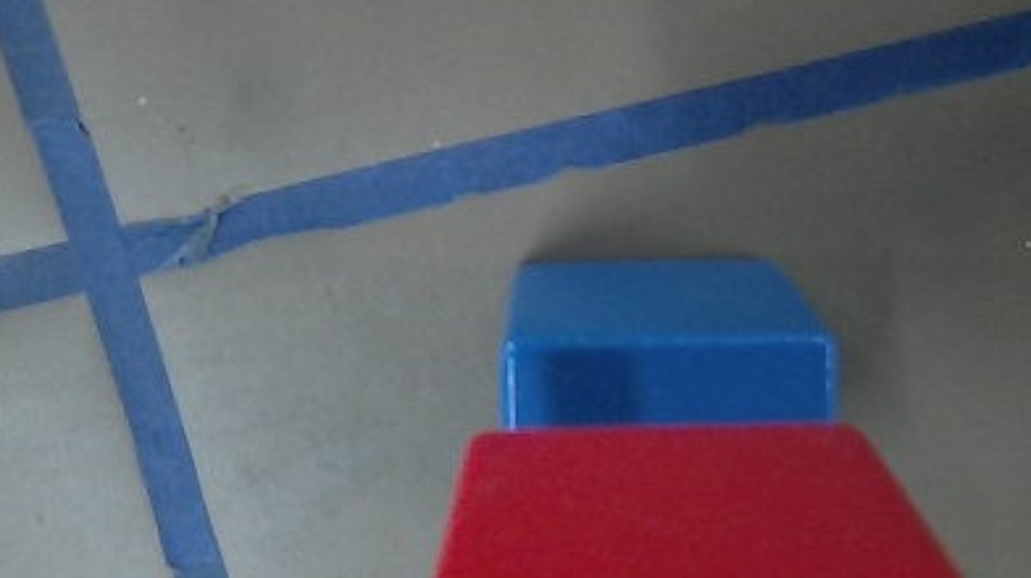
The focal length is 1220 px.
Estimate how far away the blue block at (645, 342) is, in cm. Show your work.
True size ≈ 4.7 cm
Edges: (504, 345), (833, 339)
Size in pixels = √((833 − 504)² + (345 − 339)²) = 329 px
Depth = focal length × true size / size in pixels = 1220 × 4.7 / 329 = 17.4 cm
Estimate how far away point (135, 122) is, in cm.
21.7
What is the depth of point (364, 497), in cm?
23.2
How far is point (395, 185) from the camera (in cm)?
22.0
